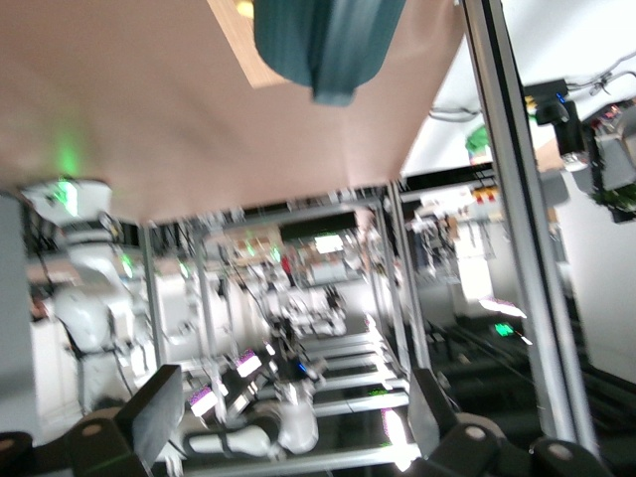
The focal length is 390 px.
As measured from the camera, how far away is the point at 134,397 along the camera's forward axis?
12.4cm

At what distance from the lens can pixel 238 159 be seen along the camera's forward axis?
112.1cm

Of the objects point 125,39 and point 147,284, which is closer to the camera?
point 125,39

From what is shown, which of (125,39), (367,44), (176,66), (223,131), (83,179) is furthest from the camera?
(83,179)

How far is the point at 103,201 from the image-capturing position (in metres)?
1.121

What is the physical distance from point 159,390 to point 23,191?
4.064 ft

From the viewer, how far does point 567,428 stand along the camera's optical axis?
0.475 m

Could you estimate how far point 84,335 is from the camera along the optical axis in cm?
100.7

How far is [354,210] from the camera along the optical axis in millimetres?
2347

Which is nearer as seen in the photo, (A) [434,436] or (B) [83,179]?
(A) [434,436]

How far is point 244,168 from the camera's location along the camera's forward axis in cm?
121.8

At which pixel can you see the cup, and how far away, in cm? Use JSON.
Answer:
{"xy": [328, 45], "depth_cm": 18.1}

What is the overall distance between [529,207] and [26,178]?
1160 mm

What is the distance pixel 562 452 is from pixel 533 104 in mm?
1149

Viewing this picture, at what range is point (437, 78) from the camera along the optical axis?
2.668 feet

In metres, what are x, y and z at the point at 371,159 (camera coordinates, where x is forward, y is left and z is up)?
(1.340, -0.174, 0.290)

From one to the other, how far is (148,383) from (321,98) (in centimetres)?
16.8

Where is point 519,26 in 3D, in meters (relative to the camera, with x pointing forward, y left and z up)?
(0.691, -0.359, 0.392)
